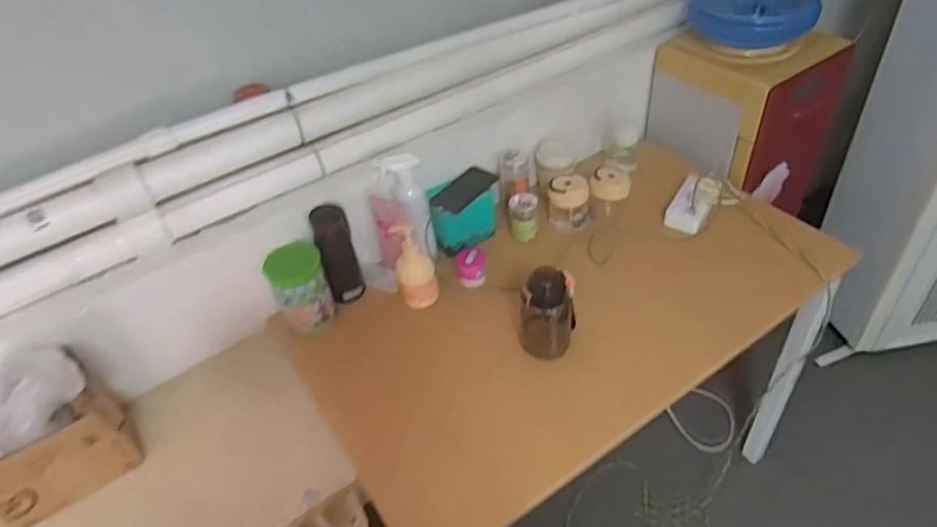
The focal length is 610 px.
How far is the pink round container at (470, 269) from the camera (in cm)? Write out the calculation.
Edges: (470, 246), (470, 288)
Real size ≈ 7.8 cm
Size in pixels = 288 - 246 = 42 px
Distance = focal length * real size / size in pixels = 610 * 7.8 / 42 = 113.3 cm
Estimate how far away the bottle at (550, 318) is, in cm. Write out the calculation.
Edges: (551, 266), (545, 360)
Real size ≈ 15.3 cm
Size in pixels = sqrt((551 - 545)^2 + (360 - 266)^2) = 94 px
Distance = focal length * real size / size in pixels = 610 * 15.3 / 94 = 99.3 cm
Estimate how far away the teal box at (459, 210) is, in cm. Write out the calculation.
Edges: (470, 166), (470, 246)
Real size ≈ 16.0 cm
Size in pixels = 246 - 166 = 80 px
Distance = focal length * real size / size in pixels = 610 * 16.0 / 80 = 122.0 cm
